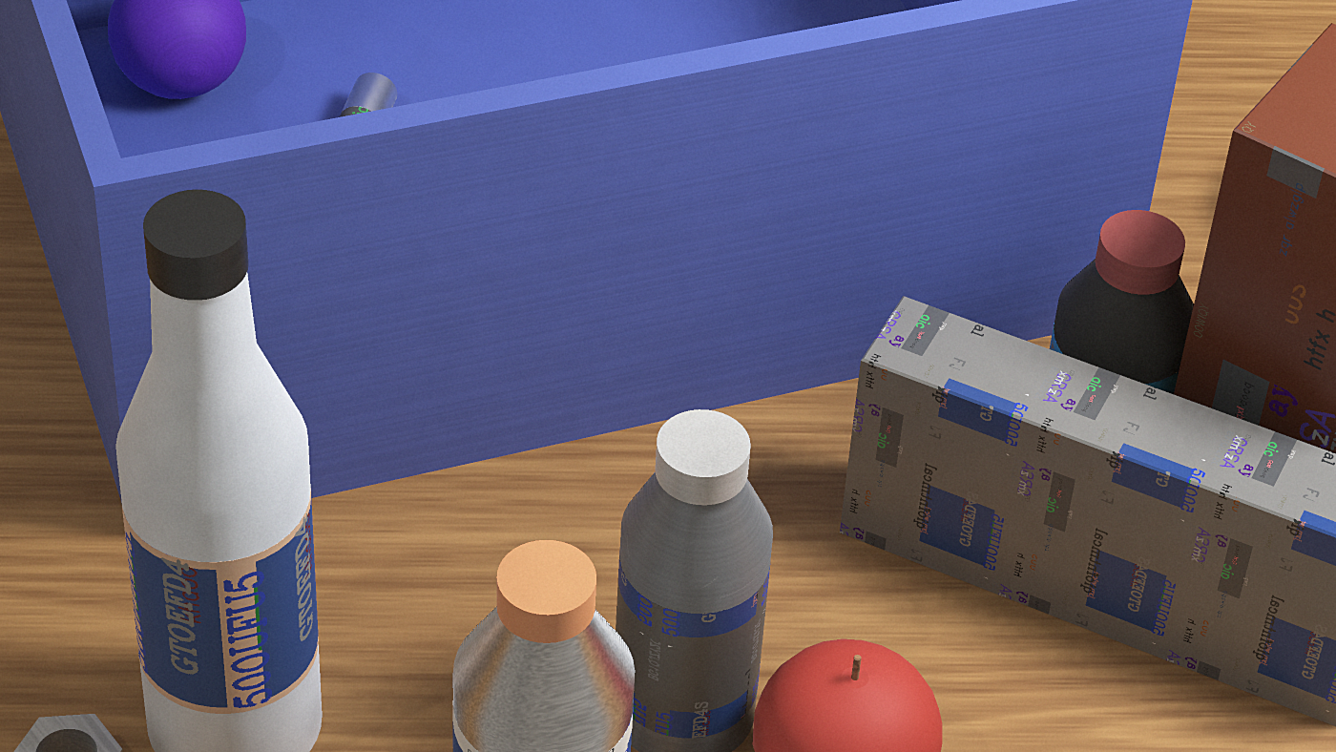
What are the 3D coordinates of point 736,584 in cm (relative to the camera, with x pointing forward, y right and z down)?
(103.0, 2.2, 6.8)

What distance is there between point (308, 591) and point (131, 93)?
361 mm

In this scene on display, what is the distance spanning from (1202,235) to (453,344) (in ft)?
1.106

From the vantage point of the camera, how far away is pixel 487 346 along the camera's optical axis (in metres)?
1.147

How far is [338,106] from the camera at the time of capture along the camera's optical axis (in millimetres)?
1325

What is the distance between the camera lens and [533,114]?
1.077 metres

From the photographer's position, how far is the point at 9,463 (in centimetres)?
117.7

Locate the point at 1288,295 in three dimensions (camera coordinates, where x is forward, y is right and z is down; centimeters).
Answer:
(107.2, 21.0, -2.7)

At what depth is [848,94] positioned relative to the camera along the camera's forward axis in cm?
112.1

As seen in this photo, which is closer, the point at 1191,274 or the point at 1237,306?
the point at 1237,306

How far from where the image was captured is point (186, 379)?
958 mm

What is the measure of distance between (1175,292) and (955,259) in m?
0.105

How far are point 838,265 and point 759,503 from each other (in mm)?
169

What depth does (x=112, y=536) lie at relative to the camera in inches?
45.41

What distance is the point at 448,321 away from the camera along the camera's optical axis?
113.2 centimetres

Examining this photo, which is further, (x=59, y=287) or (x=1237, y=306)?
(x=59, y=287)

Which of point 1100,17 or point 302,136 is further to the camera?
point 1100,17
